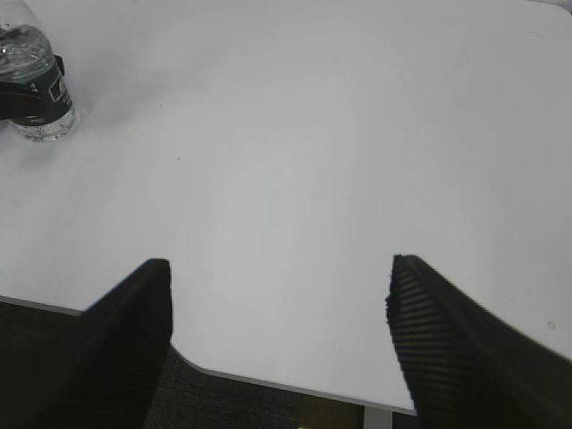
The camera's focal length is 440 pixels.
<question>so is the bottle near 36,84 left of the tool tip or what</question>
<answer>yes</answer>
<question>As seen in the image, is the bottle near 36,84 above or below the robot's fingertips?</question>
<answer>above</answer>
